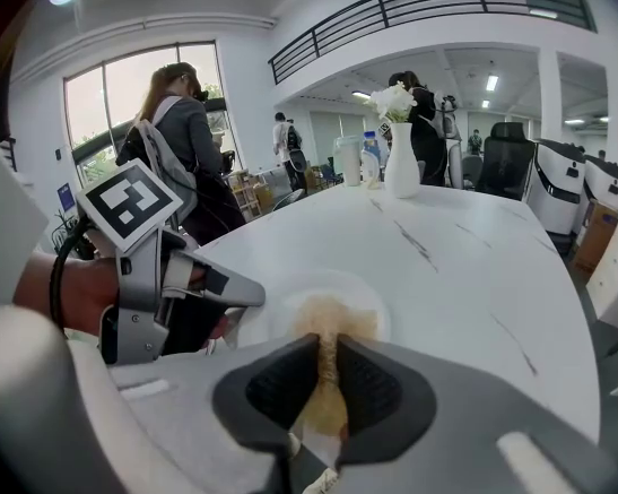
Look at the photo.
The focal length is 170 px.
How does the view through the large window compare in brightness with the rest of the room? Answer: Brighter than most of the room.
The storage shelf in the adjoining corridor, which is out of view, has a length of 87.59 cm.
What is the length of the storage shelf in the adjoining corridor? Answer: The storage shelf in the adjoining corridor is 87.59 cm long.
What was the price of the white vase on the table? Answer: Cannot be determined from the photo.
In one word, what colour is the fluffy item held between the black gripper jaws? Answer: Tan
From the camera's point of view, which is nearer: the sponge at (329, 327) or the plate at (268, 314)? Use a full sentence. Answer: Weighing the sponge at (329, 327) against the plate at (268, 314) for camera distance, the nearer is the sponge.
